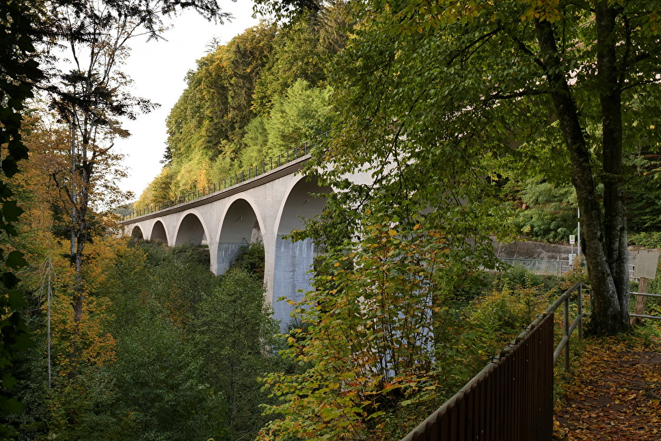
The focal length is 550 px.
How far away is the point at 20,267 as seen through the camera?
7.00 feet

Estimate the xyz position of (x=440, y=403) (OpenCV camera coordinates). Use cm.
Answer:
(85, 146, 449)

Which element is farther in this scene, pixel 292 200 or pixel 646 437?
pixel 292 200

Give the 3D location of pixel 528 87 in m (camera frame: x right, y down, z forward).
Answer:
(3.21, -2.19, 9.87)

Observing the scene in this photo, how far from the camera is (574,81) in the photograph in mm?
12769

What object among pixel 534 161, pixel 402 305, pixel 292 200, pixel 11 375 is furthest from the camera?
pixel 292 200

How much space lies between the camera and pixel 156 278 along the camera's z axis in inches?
1091

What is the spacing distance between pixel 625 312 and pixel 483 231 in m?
4.31

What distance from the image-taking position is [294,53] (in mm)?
31582

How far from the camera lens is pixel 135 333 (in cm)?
1706

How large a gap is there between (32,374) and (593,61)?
581 inches

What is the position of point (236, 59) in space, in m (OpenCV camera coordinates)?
(-7.62, -12.82, 43.66)

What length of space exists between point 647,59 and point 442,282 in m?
6.70

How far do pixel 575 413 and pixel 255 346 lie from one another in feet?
48.4

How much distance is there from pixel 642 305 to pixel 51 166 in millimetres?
16421

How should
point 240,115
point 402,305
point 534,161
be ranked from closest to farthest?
point 402,305 → point 534,161 → point 240,115

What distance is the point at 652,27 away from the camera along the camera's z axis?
6.48 metres

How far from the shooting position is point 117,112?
2.72 m

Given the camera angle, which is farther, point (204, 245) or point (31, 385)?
point (204, 245)

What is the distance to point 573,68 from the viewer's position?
32.5 ft

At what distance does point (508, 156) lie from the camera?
11.6 m

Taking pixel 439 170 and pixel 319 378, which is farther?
pixel 439 170

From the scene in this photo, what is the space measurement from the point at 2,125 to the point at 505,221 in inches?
301
